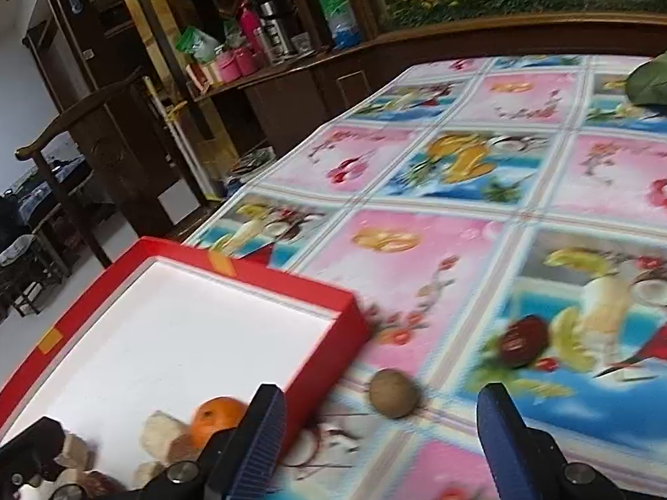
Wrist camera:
Query: Were the brown round fruit located at (392, 393) and the beige chunk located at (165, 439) swapped, would the camera then see the brown round fruit located at (392, 393) to the left or right of the beige chunk?
Result: left
Query: Would shifting the small orange located at (217, 414) to the left, in the camera's view, reduce its clearance from the brown round fruit located at (392, 393)?
Result: no
Query: If the robot turns its camera a little to the left, does the beige chunk move toward the middle of the view?
Result: yes
